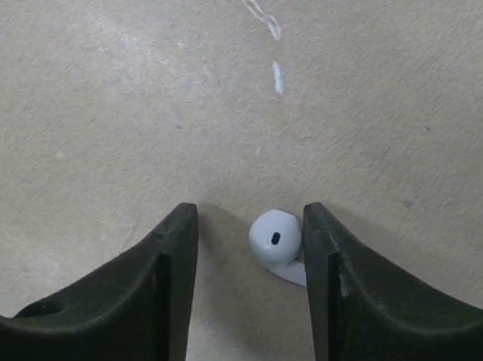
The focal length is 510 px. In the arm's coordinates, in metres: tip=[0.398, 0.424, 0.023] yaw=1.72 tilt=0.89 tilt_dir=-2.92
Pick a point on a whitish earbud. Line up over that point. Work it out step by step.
Whitish earbud: at (275, 236)
Spot straight below the gripper: (251, 211)
Error right in the image ≈ 0.008 m
Error up in the image ≈ -0.006 m
Image right, in the arm's axes = (cos(yaw), sin(yaw)) = (cos(1.72), sin(1.72)) = (-0.149, 0.989)
Image up, in the arm's axes = (-sin(yaw), cos(yaw)) = (-0.989, -0.149)
Move = error right × image right + error up × image up = 0.008 × (-0.149, 0.989) + (-0.006) × (-0.989, -0.149) = (0.005, 0.009) m
Goal = tip + move = (0.398, 0.424) + (0.005, 0.009) = (0.403, 0.433) m
Distance to move = √(0.005² + 0.009²) = 0.010 m
Lined up before moving (within 0.02 m)? 0.010 < 0.02, so yes
